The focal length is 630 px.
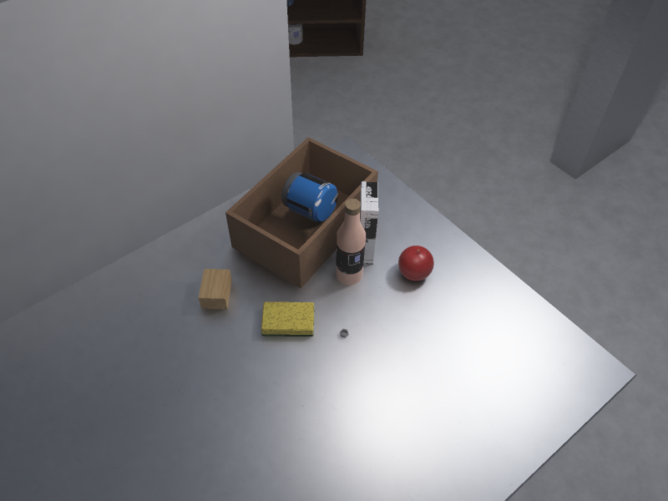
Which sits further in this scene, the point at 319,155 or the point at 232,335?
the point at 319,155

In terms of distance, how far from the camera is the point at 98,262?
1.787 meters

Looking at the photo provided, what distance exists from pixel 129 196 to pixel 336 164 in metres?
0.597

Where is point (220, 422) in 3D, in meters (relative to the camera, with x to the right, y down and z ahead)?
(-0.214, 0.326, 1.196)

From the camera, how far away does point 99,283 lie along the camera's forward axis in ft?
4.566

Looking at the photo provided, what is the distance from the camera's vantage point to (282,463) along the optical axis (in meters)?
1.150

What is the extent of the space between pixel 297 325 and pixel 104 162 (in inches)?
26.93

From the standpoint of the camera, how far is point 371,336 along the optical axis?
1318 millimetres

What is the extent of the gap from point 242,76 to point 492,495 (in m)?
1.192

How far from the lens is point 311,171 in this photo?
1.588 metres

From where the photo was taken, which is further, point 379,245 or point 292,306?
point 379,245

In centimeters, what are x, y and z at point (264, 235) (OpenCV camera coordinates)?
(-14.7, -3.1, 133.1)

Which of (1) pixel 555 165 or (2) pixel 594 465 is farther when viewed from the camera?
(1) pixel 555 165

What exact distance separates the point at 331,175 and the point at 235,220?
30.2 cm

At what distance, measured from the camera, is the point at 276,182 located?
58.04 inches

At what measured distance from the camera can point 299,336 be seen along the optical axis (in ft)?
4.306

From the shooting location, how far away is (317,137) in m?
2.874
